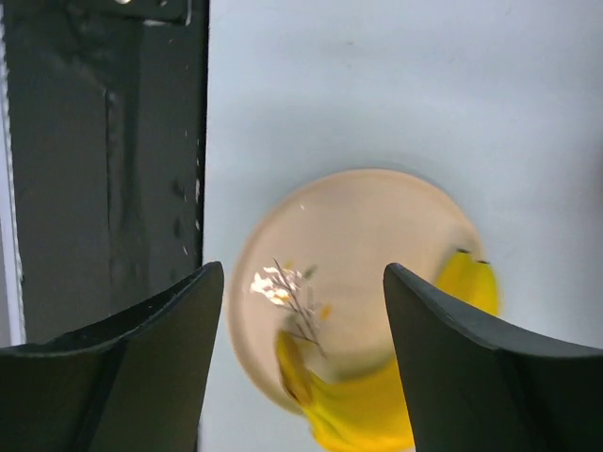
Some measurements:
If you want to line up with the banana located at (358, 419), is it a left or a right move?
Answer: right
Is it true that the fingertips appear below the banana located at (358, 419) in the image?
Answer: no
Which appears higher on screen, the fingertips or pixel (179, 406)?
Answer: the fingertips
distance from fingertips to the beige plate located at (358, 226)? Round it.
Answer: approximately 15 centimeters
